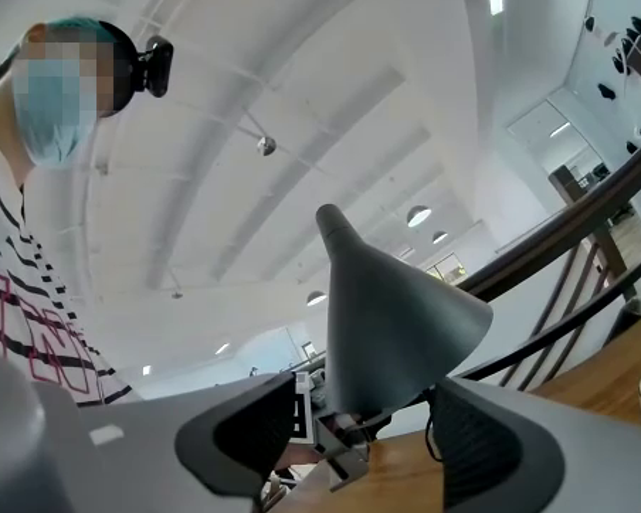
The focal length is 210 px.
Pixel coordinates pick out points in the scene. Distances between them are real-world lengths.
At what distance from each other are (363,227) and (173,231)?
14.152ft

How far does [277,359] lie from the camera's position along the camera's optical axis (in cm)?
709.7

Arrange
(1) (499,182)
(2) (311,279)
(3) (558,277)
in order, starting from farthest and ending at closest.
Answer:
(2) (311,279) → (1) (499,182) → (3) (558,277)

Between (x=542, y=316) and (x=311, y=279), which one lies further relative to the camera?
(x=311, y=279)

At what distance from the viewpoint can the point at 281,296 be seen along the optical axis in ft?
20.715

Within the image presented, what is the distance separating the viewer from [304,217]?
4.712 m

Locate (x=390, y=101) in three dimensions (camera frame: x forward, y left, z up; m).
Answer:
(2.913, -1.012, 2.500)

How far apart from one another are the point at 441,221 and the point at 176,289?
22.202ft

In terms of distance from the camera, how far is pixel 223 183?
10.495 feet

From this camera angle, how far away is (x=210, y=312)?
16.591 feet

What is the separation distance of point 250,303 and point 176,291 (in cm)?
206.2

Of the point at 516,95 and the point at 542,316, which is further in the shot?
the point at 516,95

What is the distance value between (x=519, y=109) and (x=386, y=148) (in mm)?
2410

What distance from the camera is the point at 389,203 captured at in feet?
17.055

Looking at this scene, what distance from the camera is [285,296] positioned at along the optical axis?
20.973 ft

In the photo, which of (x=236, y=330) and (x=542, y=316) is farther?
(x=236, y=330)

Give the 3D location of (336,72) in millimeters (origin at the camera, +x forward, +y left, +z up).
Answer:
(2343, -113, 2376)

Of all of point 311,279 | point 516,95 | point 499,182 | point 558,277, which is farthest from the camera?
point 311,279

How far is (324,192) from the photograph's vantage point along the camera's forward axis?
4.244m

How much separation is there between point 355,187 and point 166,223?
140.64 inches

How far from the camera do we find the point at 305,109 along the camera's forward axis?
8.877ft

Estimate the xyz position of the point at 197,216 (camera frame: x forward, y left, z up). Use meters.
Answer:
(3.466, 2.058, 0.682)

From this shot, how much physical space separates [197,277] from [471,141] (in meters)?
5.636
